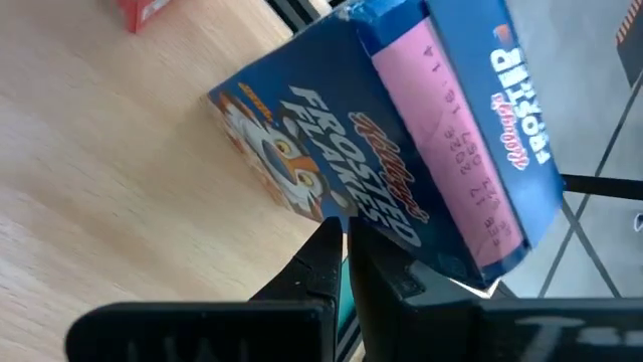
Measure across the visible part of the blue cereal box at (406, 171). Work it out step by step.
True size ≈ 7.0 cm
Opposite edges: (297, 35), (494, 280)
Size in pixels = √((494 - 297)² + (280 - 35)²) = 314 px
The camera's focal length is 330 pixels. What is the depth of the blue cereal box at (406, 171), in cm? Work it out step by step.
Distance from the camera = focal length · true size / size in pixels = 330 · 7.0 / 314 = 7.4 cm
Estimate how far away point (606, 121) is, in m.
2.24
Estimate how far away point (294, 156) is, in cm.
11.1
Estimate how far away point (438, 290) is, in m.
0.06
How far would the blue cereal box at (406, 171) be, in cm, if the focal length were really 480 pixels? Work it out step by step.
Distance from the camera = focal length · true size / size in pixels = 480 · 7.0 / 314 = 10.7 cm
